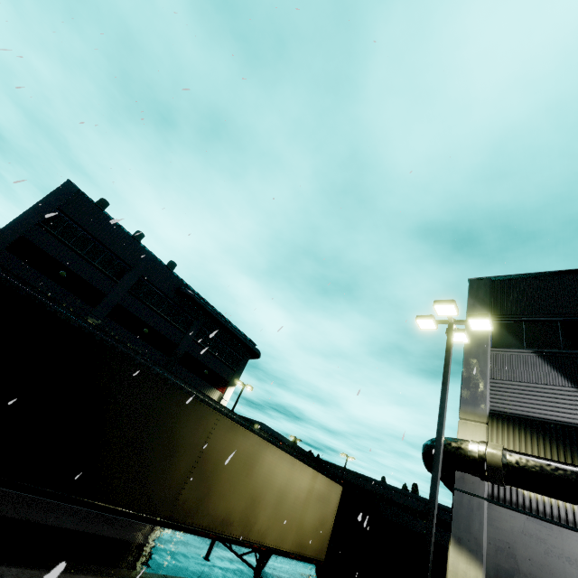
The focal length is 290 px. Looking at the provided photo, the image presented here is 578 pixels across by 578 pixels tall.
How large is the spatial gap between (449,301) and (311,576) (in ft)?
49.7

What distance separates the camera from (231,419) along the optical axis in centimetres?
827

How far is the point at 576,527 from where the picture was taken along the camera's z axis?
8430 millimetres

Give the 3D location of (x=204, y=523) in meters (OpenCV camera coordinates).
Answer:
(-2.17, 6.02, 7.42)

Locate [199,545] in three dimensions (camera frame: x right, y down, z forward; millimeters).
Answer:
(-3398, 9717, 10930)

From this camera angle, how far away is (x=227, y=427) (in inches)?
321

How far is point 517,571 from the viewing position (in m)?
8.52

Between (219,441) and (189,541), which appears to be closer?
(219,441)

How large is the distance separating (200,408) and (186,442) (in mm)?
828

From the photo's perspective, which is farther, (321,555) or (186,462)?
(321,555)

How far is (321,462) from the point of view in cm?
7112

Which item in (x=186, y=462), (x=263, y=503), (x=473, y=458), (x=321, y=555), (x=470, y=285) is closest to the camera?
(x=186, y=462)

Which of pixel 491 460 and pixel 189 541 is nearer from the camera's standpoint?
pixel 491 460

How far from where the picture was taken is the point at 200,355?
31.0 metres

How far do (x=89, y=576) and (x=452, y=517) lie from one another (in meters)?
10.6

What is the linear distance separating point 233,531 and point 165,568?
209 cm

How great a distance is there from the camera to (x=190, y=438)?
7309 millimetres

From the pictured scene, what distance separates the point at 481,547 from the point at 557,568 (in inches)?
70.8

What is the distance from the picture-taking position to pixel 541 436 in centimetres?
1011

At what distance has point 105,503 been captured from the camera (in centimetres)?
585

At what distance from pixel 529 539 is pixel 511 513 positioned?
673mm

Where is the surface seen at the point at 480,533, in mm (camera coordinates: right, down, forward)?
(6134, 7846, 9281)

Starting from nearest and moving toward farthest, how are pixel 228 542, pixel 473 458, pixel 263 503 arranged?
pixel 228 542 → pixel 263 503 → pixel 473 458
